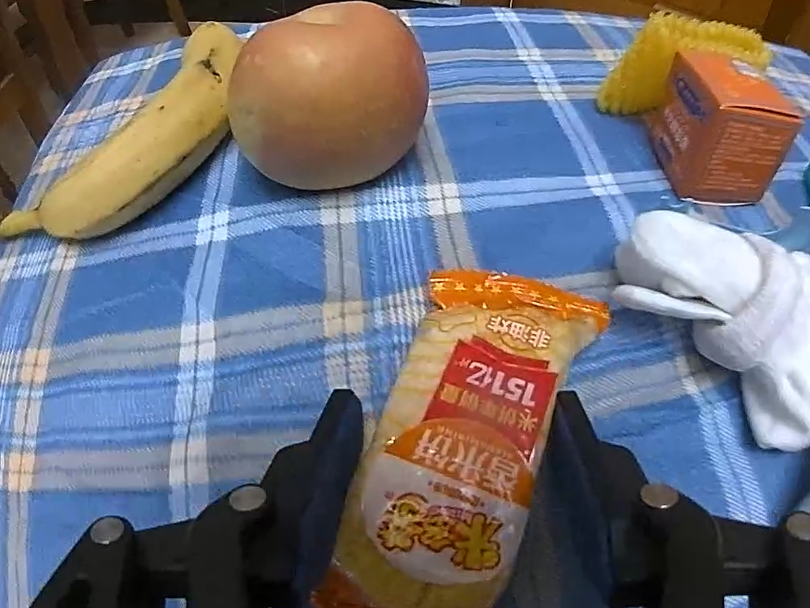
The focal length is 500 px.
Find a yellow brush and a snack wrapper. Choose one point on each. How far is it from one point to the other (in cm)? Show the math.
Yellow brush: at (635, 84), depth ≈ 20.4 cm
Snack wrapper: at (436, 505), depth ≈ 9.3 cm
Difference in the image plane ≈ 15.6 cm
Depth difference = 20.4 − 9.3 = 11.1 cm
Total distance = √(difference in the image plane² + depth difference²) = √(15.6² + 11.1²) = 19.1 cm
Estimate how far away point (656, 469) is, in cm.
12.2
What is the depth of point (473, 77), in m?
0.233
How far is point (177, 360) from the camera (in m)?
0.132
